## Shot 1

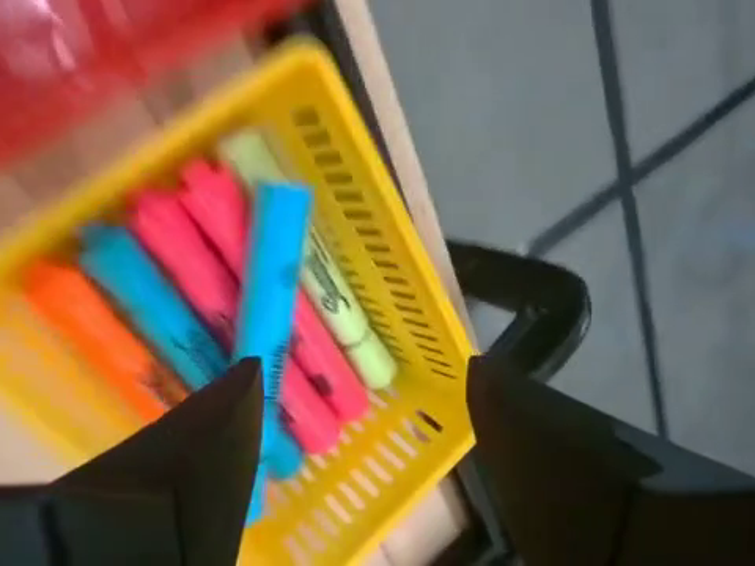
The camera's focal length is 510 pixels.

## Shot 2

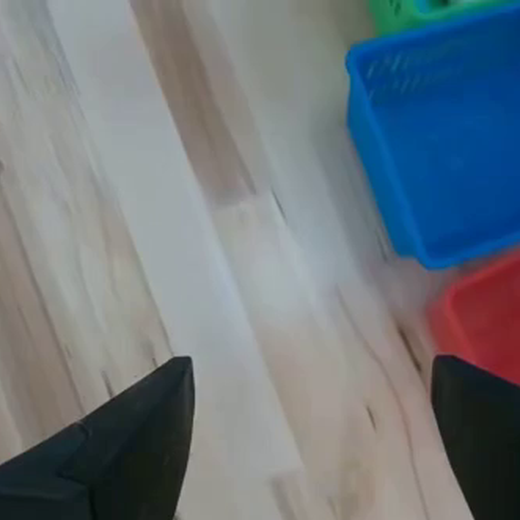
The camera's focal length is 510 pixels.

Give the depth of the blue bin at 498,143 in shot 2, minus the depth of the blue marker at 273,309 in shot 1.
145 millimeters
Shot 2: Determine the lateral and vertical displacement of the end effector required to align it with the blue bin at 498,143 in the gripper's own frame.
131 millimeters right, then 29 millimeters up
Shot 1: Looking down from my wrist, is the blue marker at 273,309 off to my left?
yep
